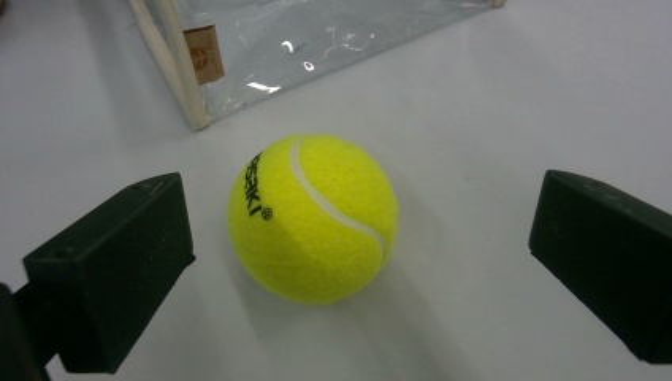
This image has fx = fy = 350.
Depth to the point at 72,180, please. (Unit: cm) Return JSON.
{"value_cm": 19.8}
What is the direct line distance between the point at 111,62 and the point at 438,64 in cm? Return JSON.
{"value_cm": 23.7}
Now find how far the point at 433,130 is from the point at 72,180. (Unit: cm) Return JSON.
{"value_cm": 21.4}
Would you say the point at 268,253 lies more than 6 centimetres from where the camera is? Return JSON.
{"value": true}
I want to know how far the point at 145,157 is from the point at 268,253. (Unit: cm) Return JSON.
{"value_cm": 13.4}
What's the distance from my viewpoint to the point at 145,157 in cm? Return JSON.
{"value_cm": 20.5}
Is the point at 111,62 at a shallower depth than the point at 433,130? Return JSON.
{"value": false}
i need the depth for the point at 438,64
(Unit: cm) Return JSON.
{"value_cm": 23.7}
